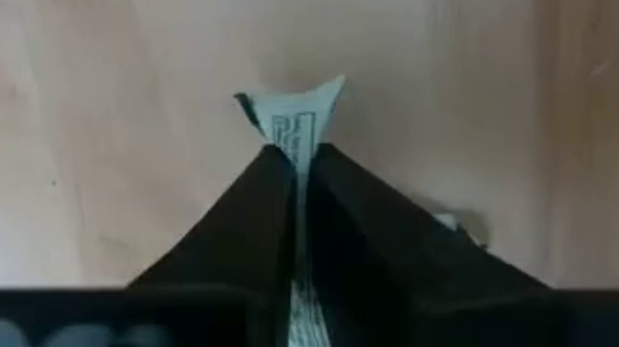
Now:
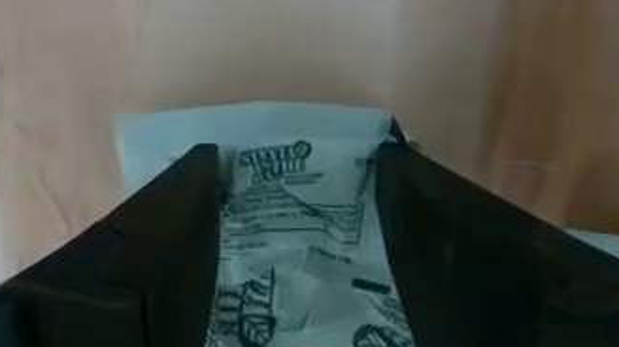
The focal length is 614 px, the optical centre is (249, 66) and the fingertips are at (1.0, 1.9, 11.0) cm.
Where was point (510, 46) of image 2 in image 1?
[553, 144]
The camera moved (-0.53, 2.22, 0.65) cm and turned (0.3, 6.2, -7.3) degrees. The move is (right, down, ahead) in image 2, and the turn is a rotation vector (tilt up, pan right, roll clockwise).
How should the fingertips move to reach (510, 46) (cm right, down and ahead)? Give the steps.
Same point in image 1: (553, 144)
Lens distortion: small
Without the rotation = (553, 144) rotated by (-0.3, -6.2, 7.3) degrees = (463, 176)
Disparity in y = 176 − 46 = 130 px
Pixels from centre = 176 − 66 = 110 px
Depth = (focal length × move down − pixels from centre × move ahead) ÷ disparity = (614 × 2.22 − 110 × 0.65) ÷ 130 = (1363.08 − 71.5) ÷ 130 = 1291.58 ÷ 130 = 9.9 cm
Right of the camera = (x − centre x) × depth ÷ focal length = (510 − 249) × 9.9 ÷ 614 = 4.2 cm
Down from the camera = (y − centre y) × depth ÷ focal length = (46 − 66) × 9.9 ÷ 614 = -0.3 cm
Offset = (right, down, depth) − fingertips = (4.2, -0.3, 9.9) − (1.0, 1.9, 11.0) = (3.2, -2.2, -1.1) cm
Between the fingers? no
